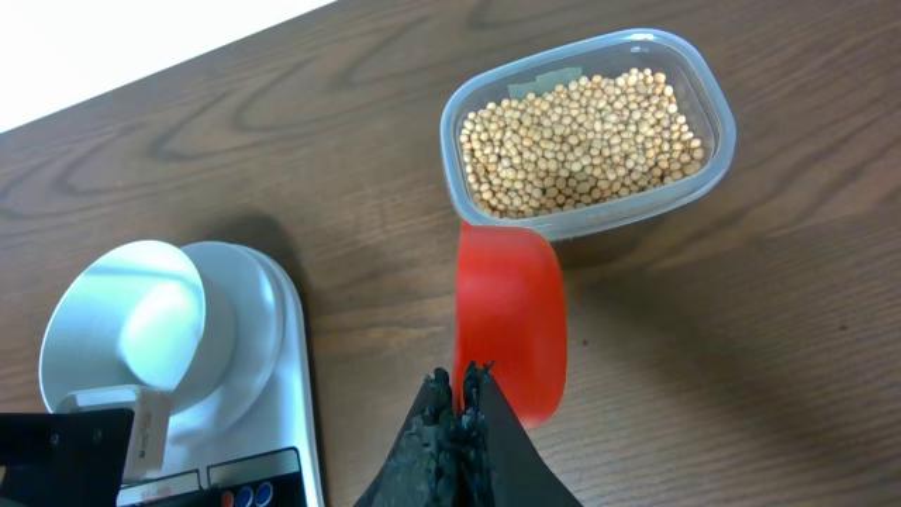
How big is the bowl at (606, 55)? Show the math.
Actual size ≈ 16.0 cm
Edge pixels: (446, 177), (724, 98)
Size in pixels = √((724 − 446)² + (177 − 98)²) = 289 px
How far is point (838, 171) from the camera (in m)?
0.295
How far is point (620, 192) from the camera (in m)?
0.268
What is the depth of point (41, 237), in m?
0.440
